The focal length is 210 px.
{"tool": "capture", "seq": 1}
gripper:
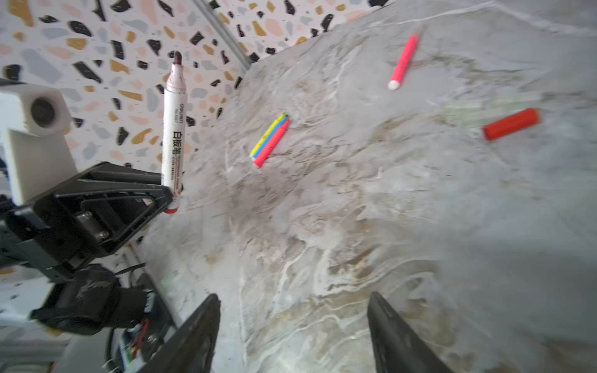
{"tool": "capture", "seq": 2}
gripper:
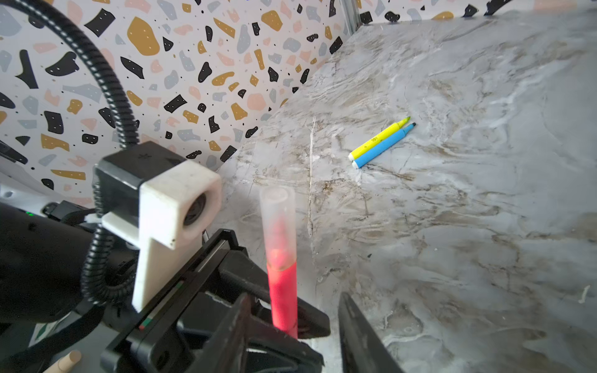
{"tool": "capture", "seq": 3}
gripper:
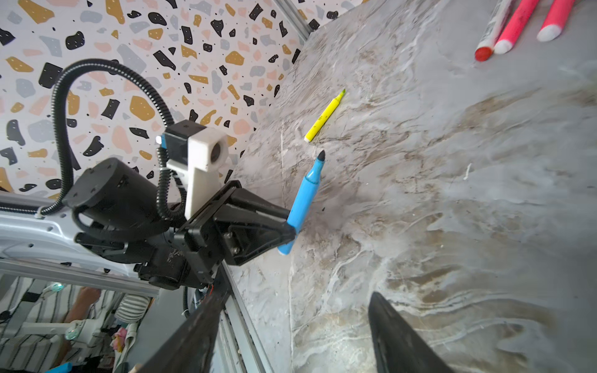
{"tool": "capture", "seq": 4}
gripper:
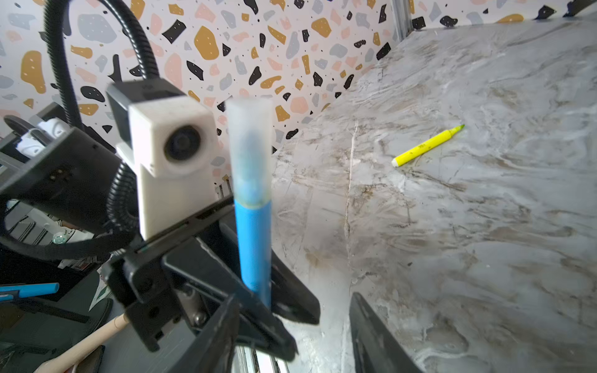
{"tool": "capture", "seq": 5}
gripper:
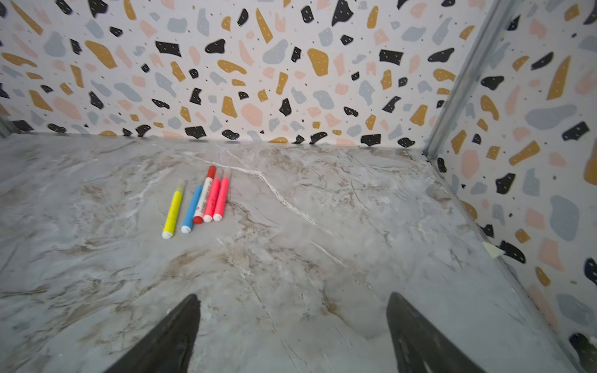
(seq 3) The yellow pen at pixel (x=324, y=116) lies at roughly 42.8 centimeters from the camera.
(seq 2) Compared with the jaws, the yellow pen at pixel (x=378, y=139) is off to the right.
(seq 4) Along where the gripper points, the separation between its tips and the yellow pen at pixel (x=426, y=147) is 28.0 centimeters.
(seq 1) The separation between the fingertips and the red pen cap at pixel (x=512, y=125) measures 26.5 centimeters.
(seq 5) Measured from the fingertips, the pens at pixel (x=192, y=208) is 34.2 centimeters away.
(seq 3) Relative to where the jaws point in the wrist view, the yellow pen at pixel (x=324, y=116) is 1.1 centimeters up.
